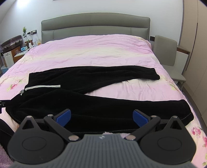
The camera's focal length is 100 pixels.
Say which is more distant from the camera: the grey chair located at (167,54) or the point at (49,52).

the grey chair located at (167,54)

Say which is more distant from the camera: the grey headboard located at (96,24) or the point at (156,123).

the grey headboard located at (96,24)

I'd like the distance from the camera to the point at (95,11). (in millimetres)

1234 millimetres

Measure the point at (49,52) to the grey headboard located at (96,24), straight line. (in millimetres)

822 millimetres

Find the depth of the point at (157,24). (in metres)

1.256 metres

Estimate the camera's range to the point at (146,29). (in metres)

1.230 metres

